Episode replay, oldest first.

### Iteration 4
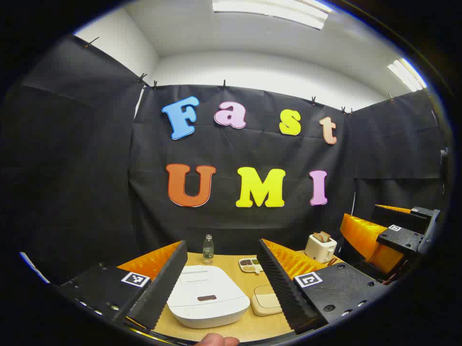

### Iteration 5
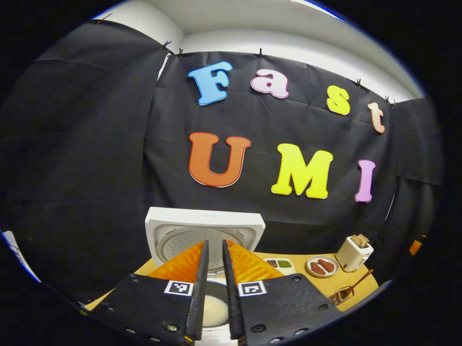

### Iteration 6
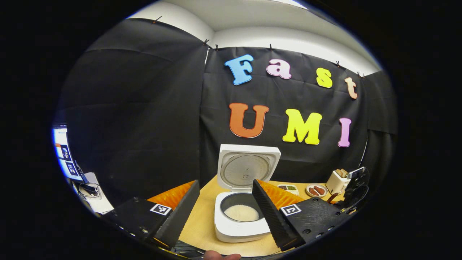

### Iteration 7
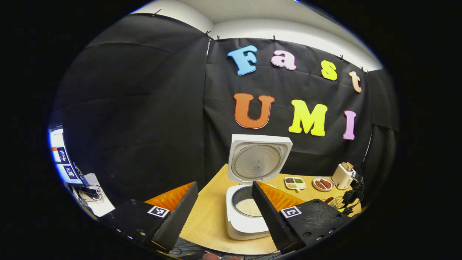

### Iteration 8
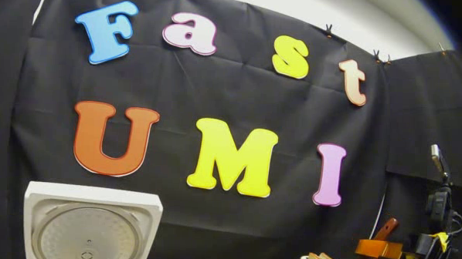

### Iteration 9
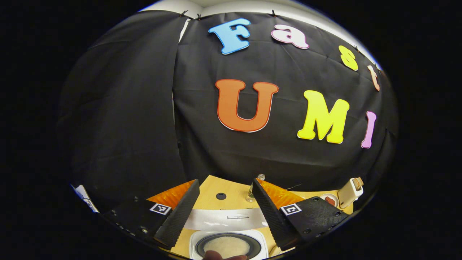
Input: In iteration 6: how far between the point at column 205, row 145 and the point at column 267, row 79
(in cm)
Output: 80.8
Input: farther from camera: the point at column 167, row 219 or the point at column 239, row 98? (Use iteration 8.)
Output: point at column 239, row 98
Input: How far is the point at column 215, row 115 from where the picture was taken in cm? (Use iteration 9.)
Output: 61.5
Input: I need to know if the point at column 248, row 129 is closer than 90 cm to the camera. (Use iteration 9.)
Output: yes
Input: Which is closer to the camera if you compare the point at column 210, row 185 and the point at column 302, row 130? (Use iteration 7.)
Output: point at column 210, row 185
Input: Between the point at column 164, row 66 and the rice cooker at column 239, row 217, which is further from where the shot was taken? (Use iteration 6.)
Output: point at column 164, row 66
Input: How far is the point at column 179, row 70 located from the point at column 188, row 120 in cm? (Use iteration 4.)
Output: 91.2
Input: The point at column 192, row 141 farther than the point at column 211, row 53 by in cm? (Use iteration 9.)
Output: 17.9
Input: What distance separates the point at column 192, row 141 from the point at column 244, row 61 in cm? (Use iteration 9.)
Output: 60.8
